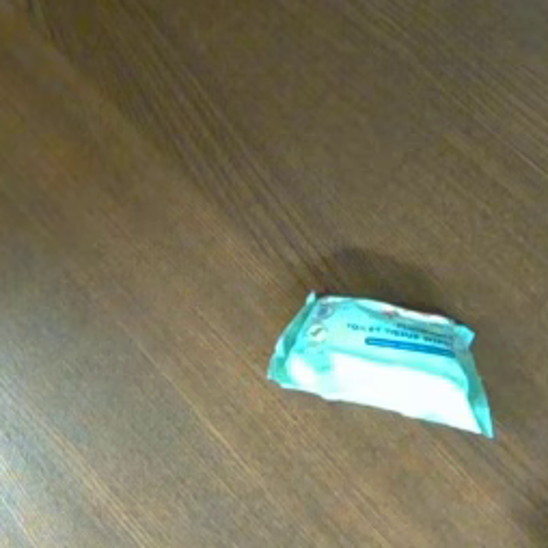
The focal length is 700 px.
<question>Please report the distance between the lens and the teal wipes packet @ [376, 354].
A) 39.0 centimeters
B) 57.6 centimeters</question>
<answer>A)</answer>
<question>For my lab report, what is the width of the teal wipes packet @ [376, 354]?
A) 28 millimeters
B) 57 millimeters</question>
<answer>B)</answer>
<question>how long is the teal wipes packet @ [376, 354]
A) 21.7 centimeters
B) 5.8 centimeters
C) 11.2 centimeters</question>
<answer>C)</answer>
